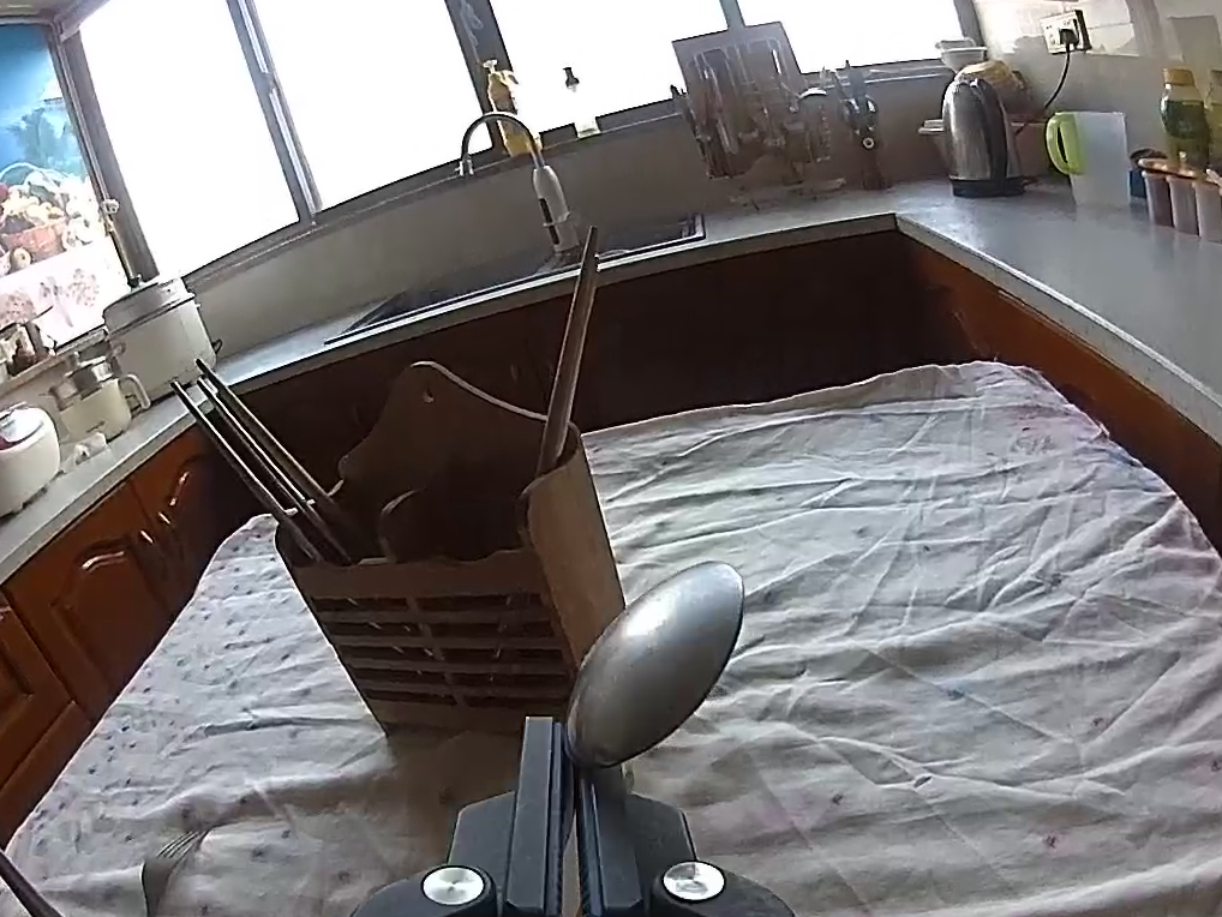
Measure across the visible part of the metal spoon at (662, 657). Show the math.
Real span ≈ 3.9 cm
Opposite edges: (569, 751), (741, 579)
Apparent span = √((741 − 569)² + (751 − 579)²) = 243 px
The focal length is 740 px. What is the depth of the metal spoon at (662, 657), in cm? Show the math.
Depth = focal length × real span / apparent span = 740 × 3.9 / 243 = 11.9 cm
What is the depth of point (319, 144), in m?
1.888
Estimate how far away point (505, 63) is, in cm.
166.8
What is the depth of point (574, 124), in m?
1.651
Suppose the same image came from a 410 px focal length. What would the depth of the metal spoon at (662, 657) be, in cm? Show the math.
Depth = focal length × real span / apparent span = 410 × 3.9 / 243 = 6.6 cm
